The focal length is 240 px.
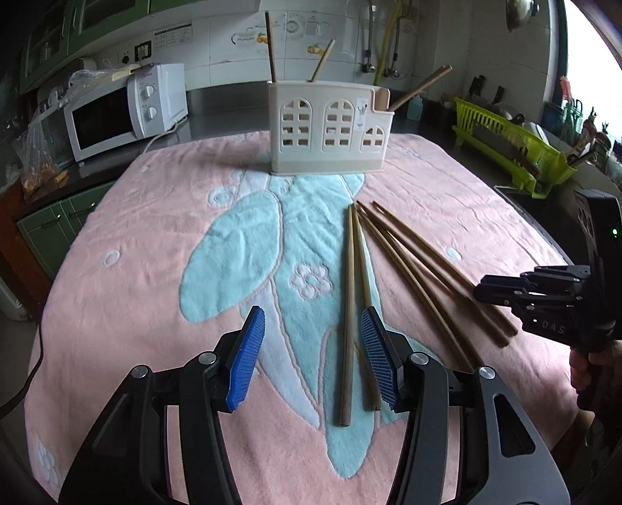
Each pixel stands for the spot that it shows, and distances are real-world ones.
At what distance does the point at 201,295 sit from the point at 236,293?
0.108 feet

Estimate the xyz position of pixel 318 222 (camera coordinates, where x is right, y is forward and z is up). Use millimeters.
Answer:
(7, 276, 33)

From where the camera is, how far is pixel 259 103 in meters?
0.913

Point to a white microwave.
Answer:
(124, 113)

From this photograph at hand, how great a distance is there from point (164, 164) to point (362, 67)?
1.021m

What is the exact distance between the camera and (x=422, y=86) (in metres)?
0.269

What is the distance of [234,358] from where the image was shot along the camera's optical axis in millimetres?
76

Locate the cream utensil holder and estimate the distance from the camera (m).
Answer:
[327, 128], 0.317 m

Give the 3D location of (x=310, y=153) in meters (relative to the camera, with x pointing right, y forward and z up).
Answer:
(-0.005, 0.341, 0.147)

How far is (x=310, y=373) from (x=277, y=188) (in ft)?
0.821

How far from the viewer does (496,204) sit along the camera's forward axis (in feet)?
1.169

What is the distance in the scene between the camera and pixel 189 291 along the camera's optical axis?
19.4cm

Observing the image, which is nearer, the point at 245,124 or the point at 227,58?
the point at 245,124

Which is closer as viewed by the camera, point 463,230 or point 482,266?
point 482,266

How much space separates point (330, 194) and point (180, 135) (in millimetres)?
576

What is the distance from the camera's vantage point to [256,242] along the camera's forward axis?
0.806 feet

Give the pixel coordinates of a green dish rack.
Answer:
(513, 148)

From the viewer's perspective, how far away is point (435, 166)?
0.449m

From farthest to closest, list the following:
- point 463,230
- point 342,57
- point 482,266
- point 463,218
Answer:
point 342,57 > point 463,218 > point 463,230 > point 482,266

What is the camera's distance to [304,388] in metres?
0.146
